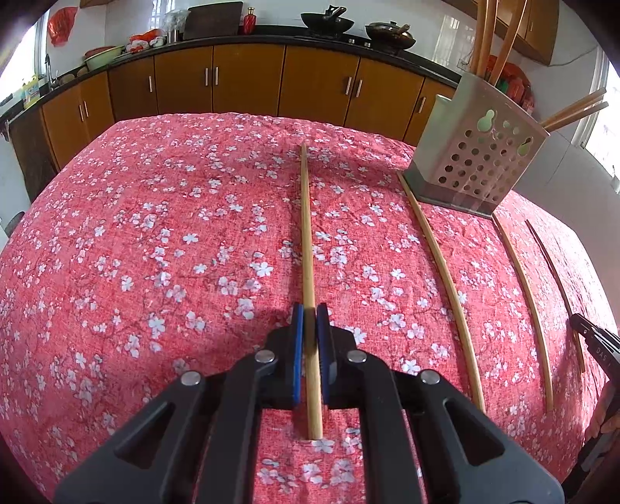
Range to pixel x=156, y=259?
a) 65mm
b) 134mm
b) 134mm
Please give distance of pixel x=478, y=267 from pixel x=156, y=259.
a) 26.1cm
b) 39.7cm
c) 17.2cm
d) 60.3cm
a) 26.1cm
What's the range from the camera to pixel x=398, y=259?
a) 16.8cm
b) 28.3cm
a) 16.8cm
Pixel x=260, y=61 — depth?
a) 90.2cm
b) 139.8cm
a) 90.2cm
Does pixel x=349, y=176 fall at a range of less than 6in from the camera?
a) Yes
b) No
b) No
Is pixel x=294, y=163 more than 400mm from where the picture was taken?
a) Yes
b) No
b) No
